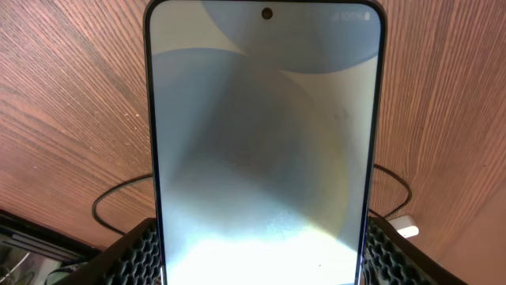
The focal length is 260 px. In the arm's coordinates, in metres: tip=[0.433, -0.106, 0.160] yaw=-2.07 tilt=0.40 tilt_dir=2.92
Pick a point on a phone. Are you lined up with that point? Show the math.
Phone: pixel (239, 188)
Going straight down, the gripper lands at: (251, 234)
Error right in the image ≈ -0.003 m
Error up in the image ≈ 0.021 m
Image right, in the arm's axes = (cos(yaw), sin(yaw)) = (cos(-2.07), sin(-2.07)) = (-0.479, -0.878)
Image up, in the arm's axes = (-sin(yaw), cos(yaw)) = (0.878, -0.479)
Move = error right × image right + error up × image up = -0.003 × (-0.479, -0.878) + 0.021 × (0.878, -0.479) = (0.020, -0.007) m
Target = tip + move = (0.433, -0.106) + (0.020, -0.007) = (0.453, -0.113) m
Distance to move = √(0.020² + (-0.007)²) = 0.021 m
Lined up (within 0.02 m)? 0.021 ≥ 0.02, so no
